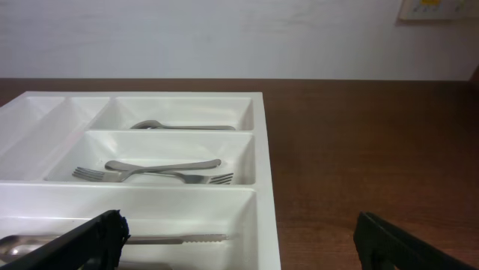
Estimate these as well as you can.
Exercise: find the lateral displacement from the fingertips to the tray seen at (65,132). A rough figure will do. left by 0.29 metres
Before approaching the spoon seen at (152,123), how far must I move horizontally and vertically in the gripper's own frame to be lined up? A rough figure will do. left by 0.15 metres, then down by 0.09 metres
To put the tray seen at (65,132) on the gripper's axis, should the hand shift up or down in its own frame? down
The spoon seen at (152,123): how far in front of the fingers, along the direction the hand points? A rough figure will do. 0.32 metres
